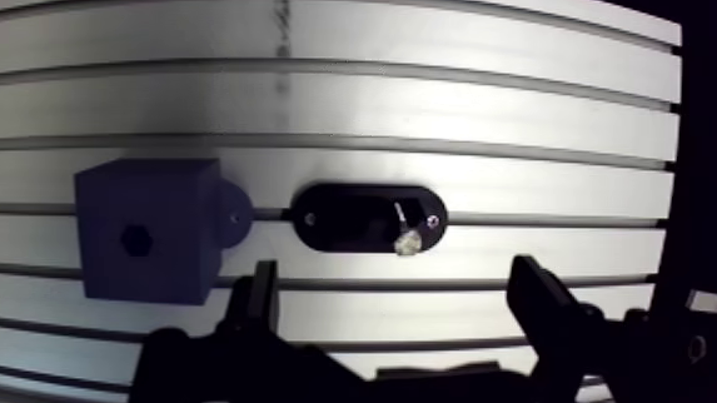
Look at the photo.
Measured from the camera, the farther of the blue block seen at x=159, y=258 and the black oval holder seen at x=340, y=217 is the black oval holder.
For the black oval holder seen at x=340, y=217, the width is 1.8 inches.
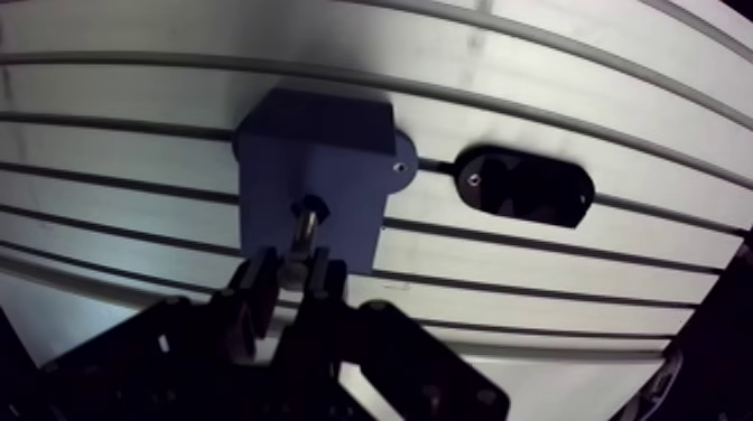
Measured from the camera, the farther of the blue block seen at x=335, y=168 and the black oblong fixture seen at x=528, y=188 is the black oblong fixture.
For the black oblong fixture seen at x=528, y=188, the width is 1.8 inches.
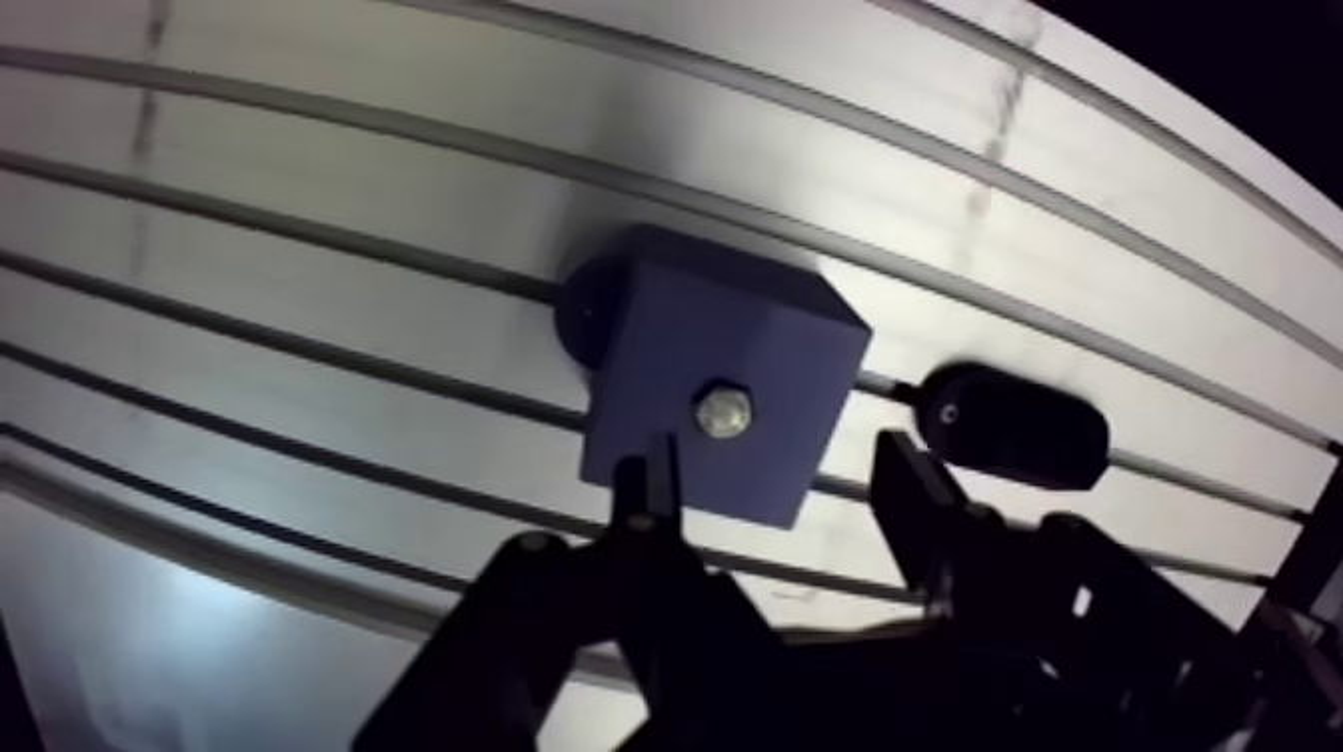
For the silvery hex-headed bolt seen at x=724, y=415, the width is 0.7 inches.
